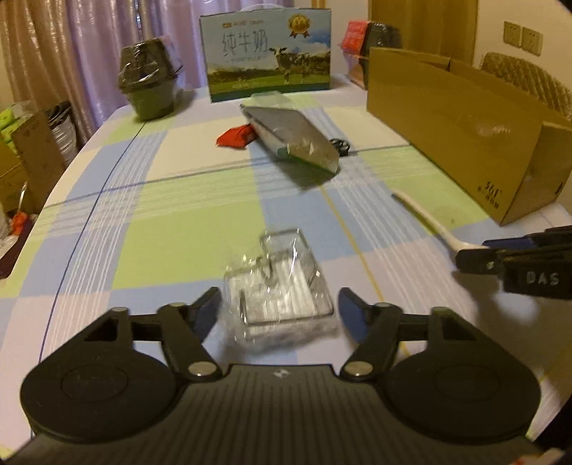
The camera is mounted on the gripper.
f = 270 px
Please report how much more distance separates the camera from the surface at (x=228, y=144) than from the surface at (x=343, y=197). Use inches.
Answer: ~3.3 in
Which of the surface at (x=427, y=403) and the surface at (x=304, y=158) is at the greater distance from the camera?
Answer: The surface at (x=304, y=158)
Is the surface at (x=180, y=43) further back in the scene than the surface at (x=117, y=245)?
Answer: Yes
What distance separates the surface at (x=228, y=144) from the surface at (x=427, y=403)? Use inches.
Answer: ~14.5 in
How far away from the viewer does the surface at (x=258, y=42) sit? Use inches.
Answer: ~17.6 in
